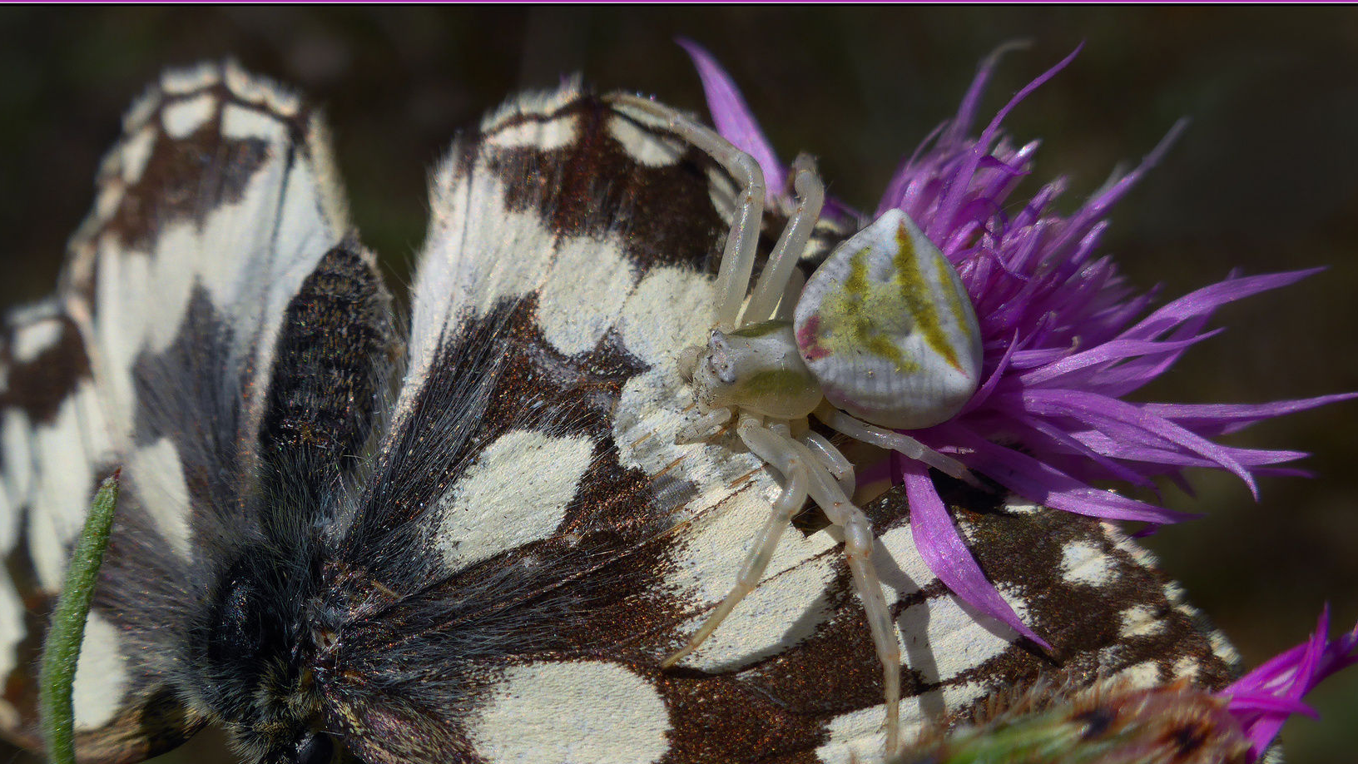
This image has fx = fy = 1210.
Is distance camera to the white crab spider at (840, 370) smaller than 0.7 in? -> no
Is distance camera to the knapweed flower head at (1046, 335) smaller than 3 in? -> yes
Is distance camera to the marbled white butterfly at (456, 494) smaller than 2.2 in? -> yes
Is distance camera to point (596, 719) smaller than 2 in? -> yes
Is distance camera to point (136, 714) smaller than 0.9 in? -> no
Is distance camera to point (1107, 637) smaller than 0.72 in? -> no
